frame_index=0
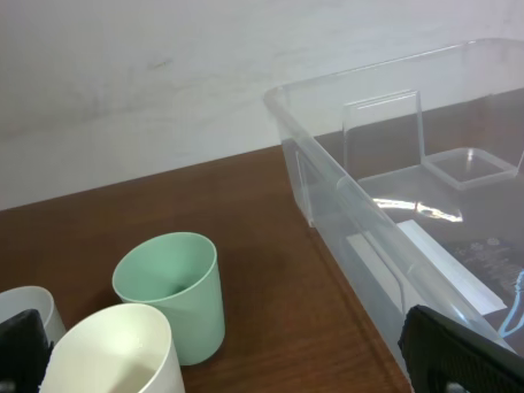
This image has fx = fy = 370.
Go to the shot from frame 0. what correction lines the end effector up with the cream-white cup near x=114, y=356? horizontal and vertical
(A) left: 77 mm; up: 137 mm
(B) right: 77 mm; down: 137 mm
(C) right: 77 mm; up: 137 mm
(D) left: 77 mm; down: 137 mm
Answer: (D) left: 77 mm; down: 137 mm
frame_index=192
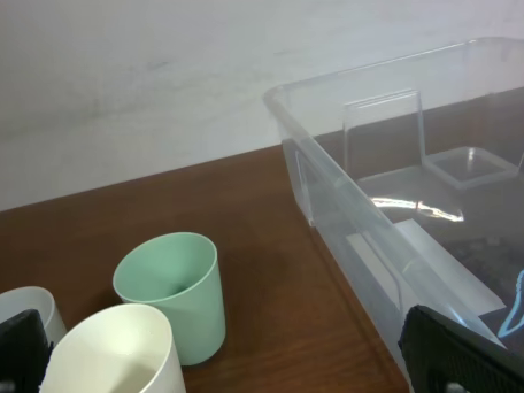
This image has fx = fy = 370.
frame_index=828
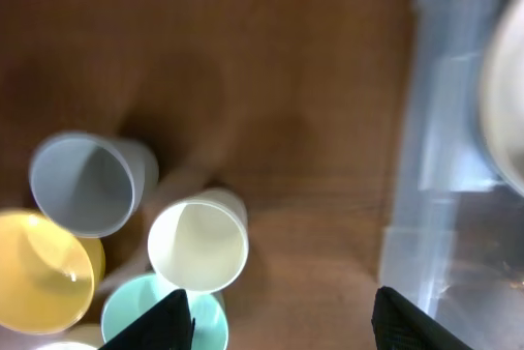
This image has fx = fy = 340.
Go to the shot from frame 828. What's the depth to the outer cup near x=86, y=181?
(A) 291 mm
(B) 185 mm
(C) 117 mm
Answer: (A) 291 mm
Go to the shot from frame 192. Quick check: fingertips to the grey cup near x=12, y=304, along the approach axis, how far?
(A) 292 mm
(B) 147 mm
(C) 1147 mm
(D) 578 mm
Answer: (B) 147 mm
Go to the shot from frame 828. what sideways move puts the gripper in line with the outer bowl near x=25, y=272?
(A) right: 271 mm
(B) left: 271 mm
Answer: (B) left: 271 mm
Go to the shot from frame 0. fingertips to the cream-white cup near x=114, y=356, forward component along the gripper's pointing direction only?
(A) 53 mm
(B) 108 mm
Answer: (B) 108 mm
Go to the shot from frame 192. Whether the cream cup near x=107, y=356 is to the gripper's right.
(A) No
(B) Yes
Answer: (A) No
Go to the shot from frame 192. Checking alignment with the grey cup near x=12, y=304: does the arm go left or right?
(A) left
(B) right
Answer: (A) left
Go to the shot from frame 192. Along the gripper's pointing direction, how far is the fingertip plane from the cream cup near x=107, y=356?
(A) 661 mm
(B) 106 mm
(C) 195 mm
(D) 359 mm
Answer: (B) 106 mm
